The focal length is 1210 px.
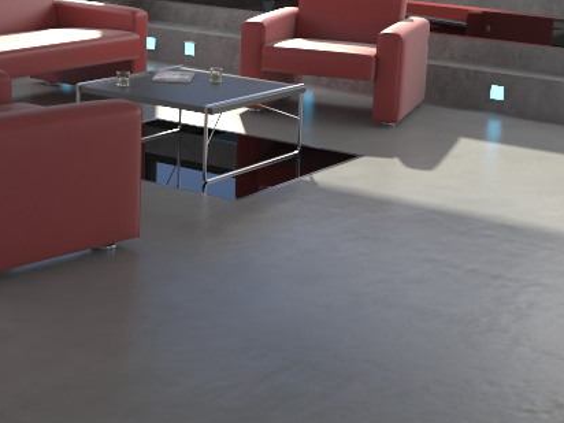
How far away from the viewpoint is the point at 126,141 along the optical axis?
211 inches

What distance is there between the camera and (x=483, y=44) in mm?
9505

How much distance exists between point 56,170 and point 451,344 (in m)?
1.79

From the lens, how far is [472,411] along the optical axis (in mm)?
4032

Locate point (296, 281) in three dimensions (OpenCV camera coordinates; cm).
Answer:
(6, 30, 520)

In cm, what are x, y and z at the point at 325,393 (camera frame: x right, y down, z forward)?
(15, 61, 411)

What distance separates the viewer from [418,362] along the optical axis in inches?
174

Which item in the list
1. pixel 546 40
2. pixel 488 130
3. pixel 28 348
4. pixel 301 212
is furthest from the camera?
pixel 546 40

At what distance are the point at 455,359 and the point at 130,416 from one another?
49.4 inches

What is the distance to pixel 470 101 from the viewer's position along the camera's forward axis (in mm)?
9249

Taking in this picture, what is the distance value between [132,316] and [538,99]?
5.07 m

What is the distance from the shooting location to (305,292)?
507cm

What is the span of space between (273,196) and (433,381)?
243cm

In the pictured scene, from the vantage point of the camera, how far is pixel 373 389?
4.16 metres

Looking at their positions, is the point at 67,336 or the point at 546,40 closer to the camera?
the point at 67,336

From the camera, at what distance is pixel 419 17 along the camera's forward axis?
9750mm

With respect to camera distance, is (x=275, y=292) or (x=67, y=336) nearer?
(x=67, y=336)

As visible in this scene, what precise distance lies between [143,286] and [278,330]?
0.70 meters

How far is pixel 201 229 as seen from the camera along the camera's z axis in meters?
5.87

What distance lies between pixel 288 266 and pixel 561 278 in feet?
3.99

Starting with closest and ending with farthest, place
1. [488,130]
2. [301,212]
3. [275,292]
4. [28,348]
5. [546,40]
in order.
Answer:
1. [28,348]
2. [275,292]
3. [301,212]
4. [488,130]
5. [546,40]

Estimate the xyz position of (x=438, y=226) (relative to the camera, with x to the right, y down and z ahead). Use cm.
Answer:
(79, 7, 611)
